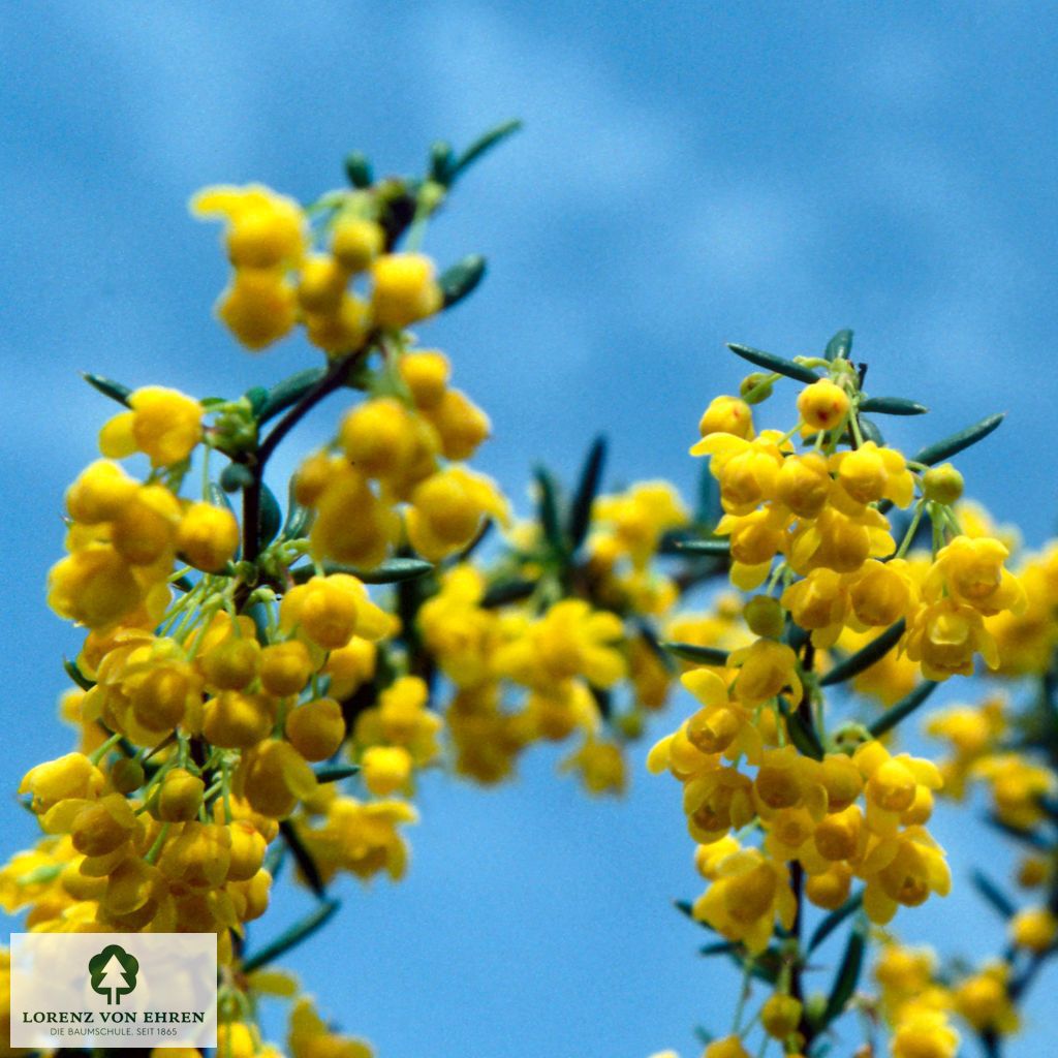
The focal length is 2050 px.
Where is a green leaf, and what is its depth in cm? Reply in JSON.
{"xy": [377, 573], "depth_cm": 25.6}
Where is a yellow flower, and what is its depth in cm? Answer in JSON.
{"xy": [255, 224], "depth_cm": 20.9}
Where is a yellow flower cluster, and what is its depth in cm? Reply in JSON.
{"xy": [310, 273], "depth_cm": 20.5}
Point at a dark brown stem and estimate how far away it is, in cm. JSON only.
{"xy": [274, 442], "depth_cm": 22.7}
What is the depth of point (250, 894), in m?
0.25
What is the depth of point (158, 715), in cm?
22.6
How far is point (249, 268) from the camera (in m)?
0.21
